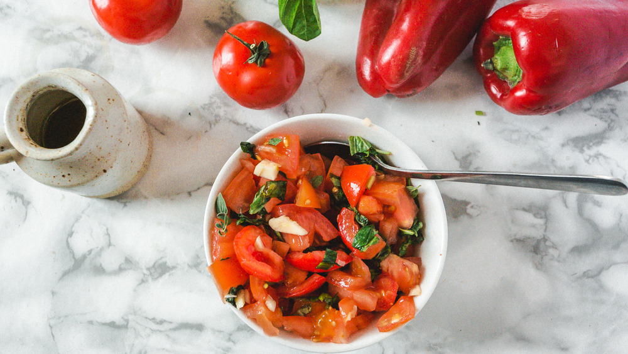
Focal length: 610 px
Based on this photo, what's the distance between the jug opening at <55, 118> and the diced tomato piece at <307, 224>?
16.8 centimeters
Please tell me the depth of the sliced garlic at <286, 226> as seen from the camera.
36.3 centimeters
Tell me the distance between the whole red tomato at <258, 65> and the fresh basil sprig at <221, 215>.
9.9 centimeters
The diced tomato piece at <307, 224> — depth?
36.6 centimeters
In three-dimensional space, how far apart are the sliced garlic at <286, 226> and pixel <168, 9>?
16.6 centimeters
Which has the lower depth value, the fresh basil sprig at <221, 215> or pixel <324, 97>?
The fresh basil sprig at <221, 215>
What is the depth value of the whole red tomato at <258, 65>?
39.2 centimeters
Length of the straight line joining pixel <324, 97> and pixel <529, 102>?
13.9 centimeters
